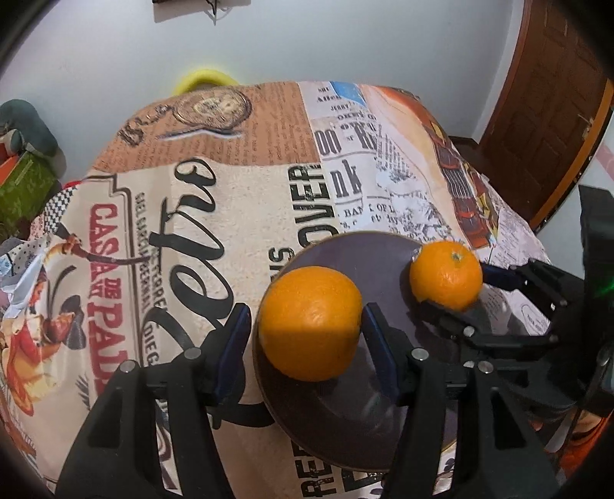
Work out how far the big round orange at x=310, y=309 is from the camera's viewpoint. Use inches. Just the number. Answer: 4.1
need width of the big round orange at x=310, y=309
Use inches. Just the number. Answer: 2.0
What depth does the camera see the dark grey round plate at (inches)? Just the number. Answer: 4.9
